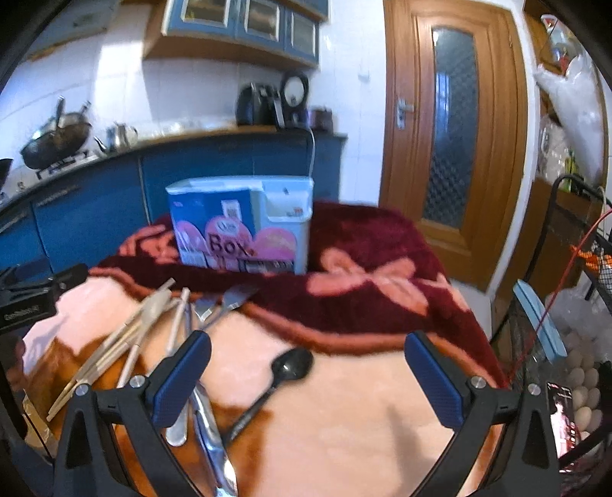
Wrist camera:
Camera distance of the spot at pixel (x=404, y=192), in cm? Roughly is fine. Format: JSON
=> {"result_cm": 129}
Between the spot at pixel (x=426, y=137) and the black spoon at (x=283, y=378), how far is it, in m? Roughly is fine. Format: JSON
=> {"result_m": 1.40}
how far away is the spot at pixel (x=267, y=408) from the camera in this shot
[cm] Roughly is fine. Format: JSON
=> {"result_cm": 14}
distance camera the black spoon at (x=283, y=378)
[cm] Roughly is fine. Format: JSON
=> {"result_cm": 16}
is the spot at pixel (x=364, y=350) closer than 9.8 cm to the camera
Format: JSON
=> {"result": false}
